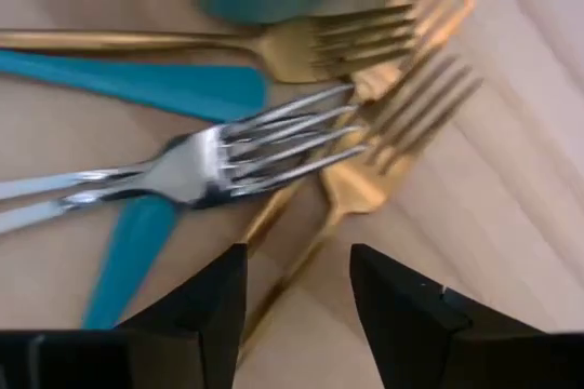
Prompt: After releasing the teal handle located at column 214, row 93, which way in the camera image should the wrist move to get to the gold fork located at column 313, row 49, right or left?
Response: Right.

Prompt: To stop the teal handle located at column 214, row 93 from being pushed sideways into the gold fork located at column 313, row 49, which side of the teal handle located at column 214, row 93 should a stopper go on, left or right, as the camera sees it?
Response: Right.

